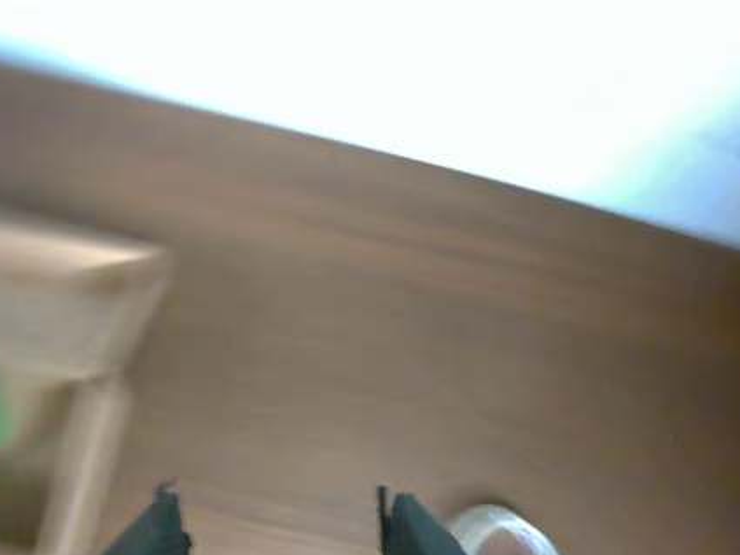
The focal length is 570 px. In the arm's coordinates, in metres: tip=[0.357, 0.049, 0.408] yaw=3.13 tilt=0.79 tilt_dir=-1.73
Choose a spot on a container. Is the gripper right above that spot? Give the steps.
Container: pixel (90, 445)
Where the gripper would land: (217, 521)
Offset right in the image ≈ -0.098 m
Offset up in the image ≈ 0.052 m
Image right, in the arm's axes = (cos(yaw), sin(yaw)) = (cos(3.13), sin(3.13)) = (-1.000, 0.012)
Image up, in the arm's axes = (-sin(yaw), cos(yaw)) = (-0.012, -1.000)
Move = offset right * image right + offset up * image up = -0.098 * (-1.000, 0.012) + 0.052 * (-0.012, -1.000) = (0.097, -0.053) m
Goal = tip + move = (0.357, 0.049) + (0.097, -0.053) = (0.454, -0.004) m
Distance to move = sqrt(0.097^2 + (-0.053)^2) = 0.111 m
Lined up (within 0.02 m)? 0.111 >= 0.02, so no
